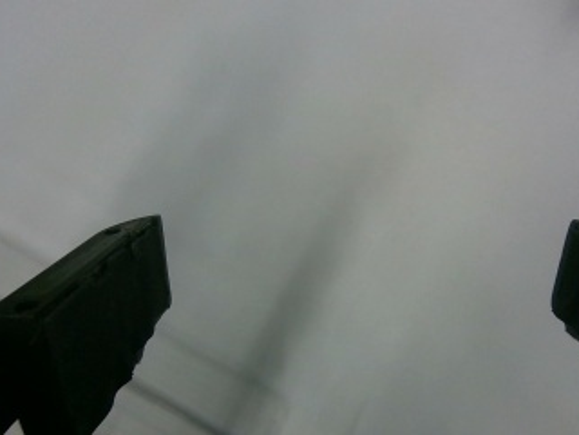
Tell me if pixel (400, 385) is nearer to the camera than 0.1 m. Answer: no
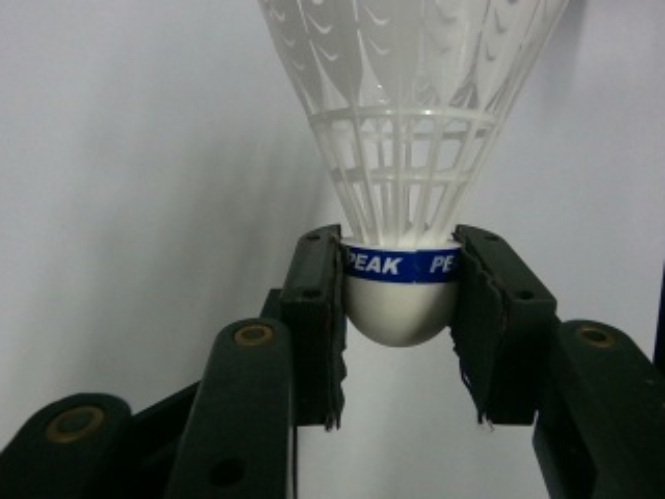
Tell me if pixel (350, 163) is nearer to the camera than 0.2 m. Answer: yes
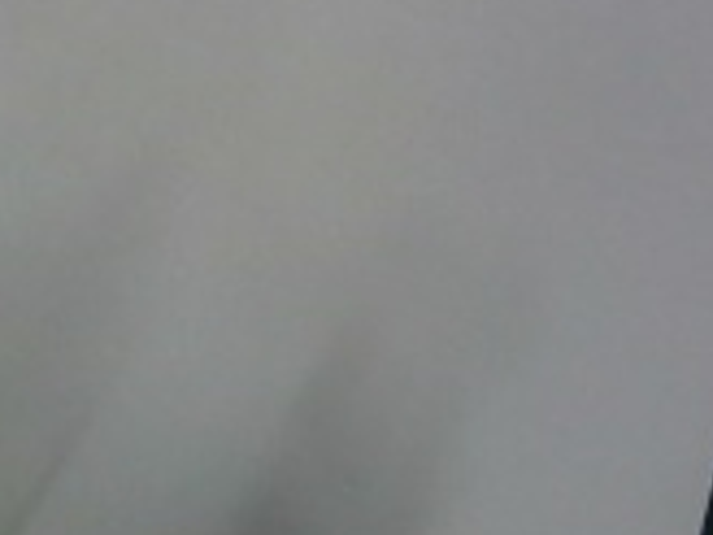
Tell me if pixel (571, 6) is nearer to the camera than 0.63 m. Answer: yes
